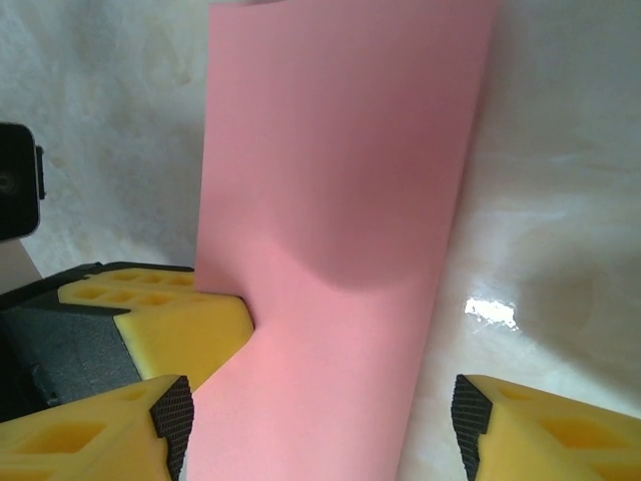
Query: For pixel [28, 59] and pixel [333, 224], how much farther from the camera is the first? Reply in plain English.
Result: Around 14.5 cm, I think.
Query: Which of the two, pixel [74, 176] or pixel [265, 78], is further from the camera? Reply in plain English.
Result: Pixel [74, 176] is more distant.
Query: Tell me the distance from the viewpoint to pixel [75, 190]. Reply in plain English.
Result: Its depth is about 28.7 cm.
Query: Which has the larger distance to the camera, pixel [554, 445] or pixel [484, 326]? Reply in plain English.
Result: Pixel [484, 326] is the more distant one.
